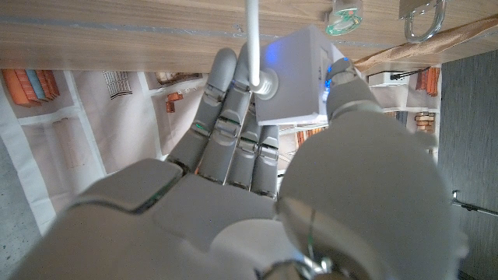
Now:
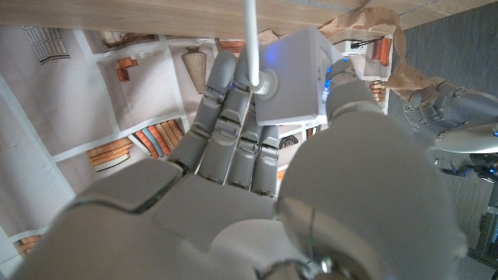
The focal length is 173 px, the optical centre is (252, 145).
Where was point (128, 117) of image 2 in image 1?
[170, 143]
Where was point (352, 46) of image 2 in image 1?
[392, 77]
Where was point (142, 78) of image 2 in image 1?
[184, 110]
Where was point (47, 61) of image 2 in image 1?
[116, 97]
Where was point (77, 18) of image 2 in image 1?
[141, 64]
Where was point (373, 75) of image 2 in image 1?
[419, 106]
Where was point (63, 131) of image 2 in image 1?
[118, 153]
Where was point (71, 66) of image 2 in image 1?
[132, 100]
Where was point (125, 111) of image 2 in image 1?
[168, 138]
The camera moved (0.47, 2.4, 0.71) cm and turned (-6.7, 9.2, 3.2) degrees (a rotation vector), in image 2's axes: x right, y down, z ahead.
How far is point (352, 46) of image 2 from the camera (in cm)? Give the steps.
Match in image 1: (392, 77)
Lens distortion: small, but non-square pixels can throw off triangulation
Depth by eye ≈ 75.7 cm
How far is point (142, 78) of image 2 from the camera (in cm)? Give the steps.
Match in image 1: (184, 110)
Lens distortion: small, but non-square pixels can throw off triangulation
Depth by eye ≈ 50.3 cm
